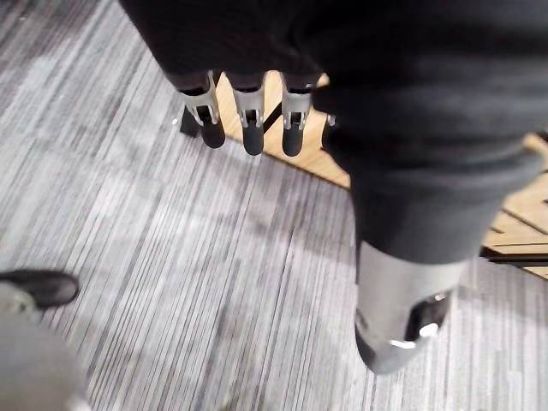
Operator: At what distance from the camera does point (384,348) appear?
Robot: 94 mm
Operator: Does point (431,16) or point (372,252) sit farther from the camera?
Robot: point (372,252)
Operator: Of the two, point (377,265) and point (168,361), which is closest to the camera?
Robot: point (377,265)
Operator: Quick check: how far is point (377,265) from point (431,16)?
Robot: 62 mm
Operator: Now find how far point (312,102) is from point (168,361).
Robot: 523 mm
